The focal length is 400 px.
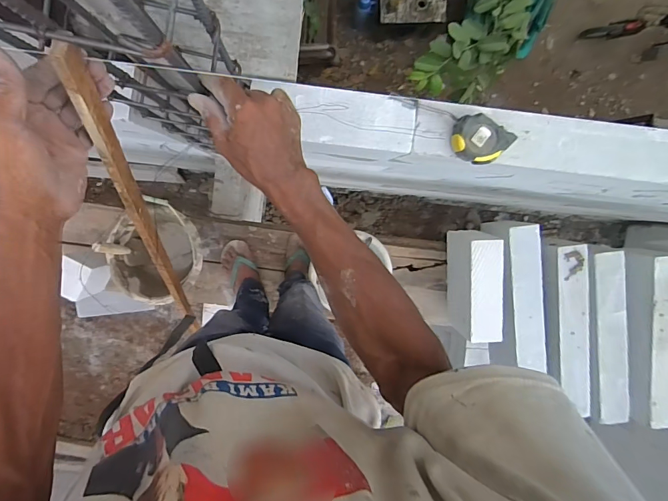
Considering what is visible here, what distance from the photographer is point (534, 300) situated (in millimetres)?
1430

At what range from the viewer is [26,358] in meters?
0.312

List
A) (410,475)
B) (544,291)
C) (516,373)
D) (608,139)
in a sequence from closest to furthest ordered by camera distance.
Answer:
(410,475) < (516,373) < (608,139) < (544,291)

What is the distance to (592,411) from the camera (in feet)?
5.056

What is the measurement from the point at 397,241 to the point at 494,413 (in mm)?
1287

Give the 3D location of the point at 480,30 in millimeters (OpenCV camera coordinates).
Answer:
(666, -1024, 1932)

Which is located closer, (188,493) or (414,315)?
(188,493)

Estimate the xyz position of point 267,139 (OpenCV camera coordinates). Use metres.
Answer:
(-0.069, -0.114, 0.407)

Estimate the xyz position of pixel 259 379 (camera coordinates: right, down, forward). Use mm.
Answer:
(-77, 129, 402)

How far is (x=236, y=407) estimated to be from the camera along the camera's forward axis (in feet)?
1.158

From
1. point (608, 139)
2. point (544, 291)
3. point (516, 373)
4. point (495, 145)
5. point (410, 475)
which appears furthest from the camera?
point (544, 291)

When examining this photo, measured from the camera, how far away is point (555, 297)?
1.437 meters

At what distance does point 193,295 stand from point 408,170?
3.134ft

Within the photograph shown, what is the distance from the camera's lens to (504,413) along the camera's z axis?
32.4cm

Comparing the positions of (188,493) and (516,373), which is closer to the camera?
(188,493)

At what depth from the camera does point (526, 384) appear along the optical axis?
0.352 m

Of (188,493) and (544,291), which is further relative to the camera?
(544,291)

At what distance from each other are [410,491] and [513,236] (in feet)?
4.345

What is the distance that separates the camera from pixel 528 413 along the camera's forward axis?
0.326 m

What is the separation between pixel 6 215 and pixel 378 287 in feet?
1.113

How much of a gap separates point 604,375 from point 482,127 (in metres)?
1.239

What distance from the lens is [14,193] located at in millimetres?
305

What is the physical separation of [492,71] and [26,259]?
2356 mm
